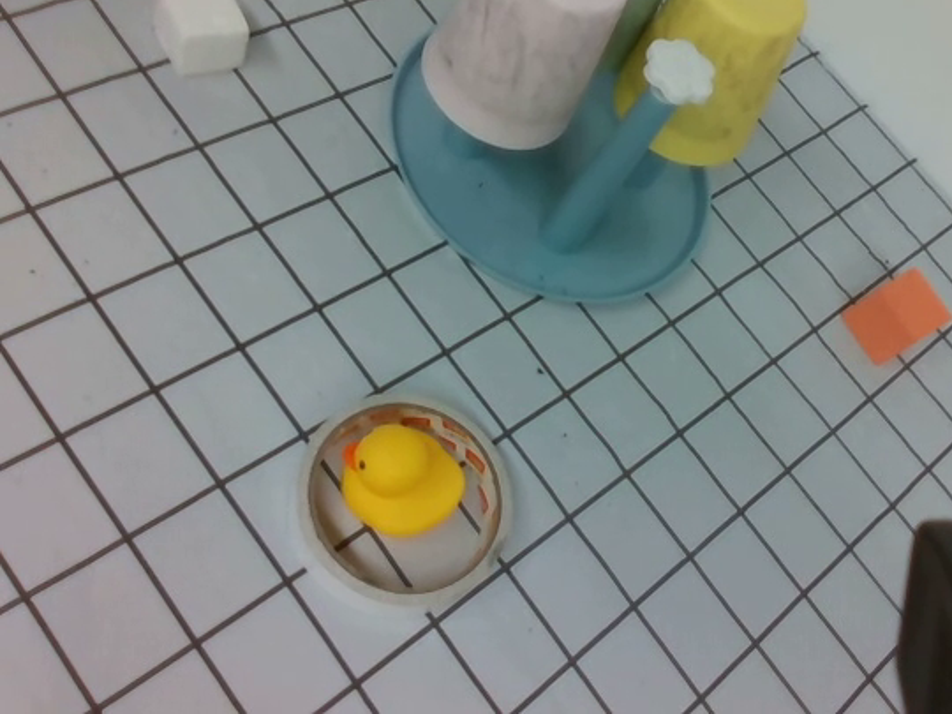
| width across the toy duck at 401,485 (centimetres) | 5.0 |
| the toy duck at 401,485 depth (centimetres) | 42.9 |
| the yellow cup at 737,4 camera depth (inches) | 18.9 |
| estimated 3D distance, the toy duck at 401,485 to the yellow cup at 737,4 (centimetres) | 25.9 |
